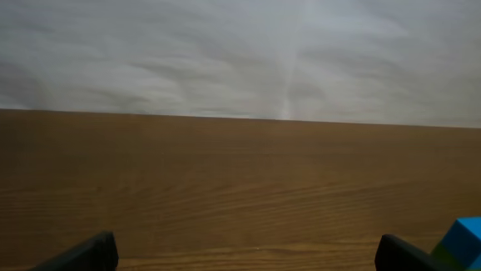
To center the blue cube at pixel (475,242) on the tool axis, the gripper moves 7 inches to the right and 3 inches down.
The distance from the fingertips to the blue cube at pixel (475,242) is 8 inches.
